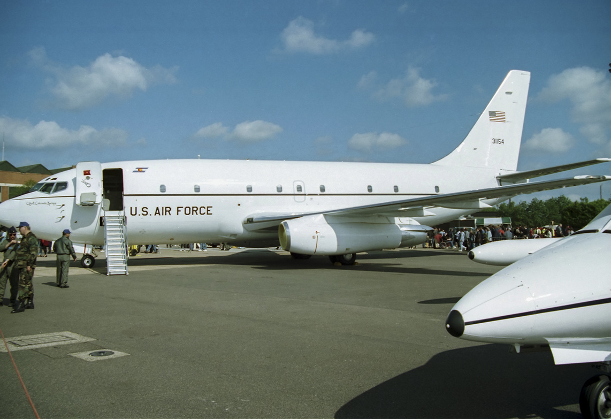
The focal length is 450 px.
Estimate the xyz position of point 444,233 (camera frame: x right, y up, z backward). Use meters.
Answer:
(10.58, -1.84, -34.57)

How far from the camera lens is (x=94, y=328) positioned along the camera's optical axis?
7.03 m

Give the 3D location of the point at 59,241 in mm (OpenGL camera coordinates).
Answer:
(-6116, -787, -11339)

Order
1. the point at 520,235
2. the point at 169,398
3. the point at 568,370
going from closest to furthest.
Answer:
1. the point at 169,398
2. the point at 568,370
3. the point at 520,235

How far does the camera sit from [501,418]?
367 cm

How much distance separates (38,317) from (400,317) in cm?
625

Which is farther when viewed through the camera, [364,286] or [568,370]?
[364,286]

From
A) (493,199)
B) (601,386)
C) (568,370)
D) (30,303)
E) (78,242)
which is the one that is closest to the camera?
(601,386)

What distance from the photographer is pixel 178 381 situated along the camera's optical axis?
4.61 metres

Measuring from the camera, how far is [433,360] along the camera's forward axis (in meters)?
5.27

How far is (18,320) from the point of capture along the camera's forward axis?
7.72 metres

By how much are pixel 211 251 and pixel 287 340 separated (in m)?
23.5

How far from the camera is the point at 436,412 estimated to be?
379 cm

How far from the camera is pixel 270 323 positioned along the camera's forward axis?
727 cm

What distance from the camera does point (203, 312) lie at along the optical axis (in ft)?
26.9

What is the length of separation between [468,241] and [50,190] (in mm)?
23076

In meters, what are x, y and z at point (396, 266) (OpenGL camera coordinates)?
(3.33, -2.07, -16.57)

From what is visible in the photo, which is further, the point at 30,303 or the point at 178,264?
the point at 178,264

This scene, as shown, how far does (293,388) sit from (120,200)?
14.4 m

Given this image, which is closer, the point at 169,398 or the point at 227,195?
the point at 169,398

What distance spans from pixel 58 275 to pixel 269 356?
816 cm

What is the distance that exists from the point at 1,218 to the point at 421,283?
1337 cm

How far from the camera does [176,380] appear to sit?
4649 millimetres
